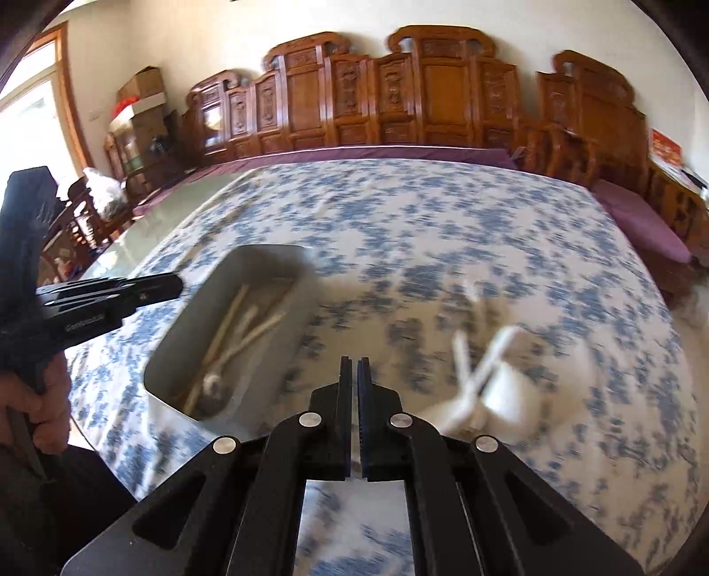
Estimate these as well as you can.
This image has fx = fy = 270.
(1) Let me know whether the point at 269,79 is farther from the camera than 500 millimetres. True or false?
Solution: True.
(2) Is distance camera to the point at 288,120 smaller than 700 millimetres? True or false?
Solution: False.
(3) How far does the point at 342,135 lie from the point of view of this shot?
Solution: Around 1205 millimetres.
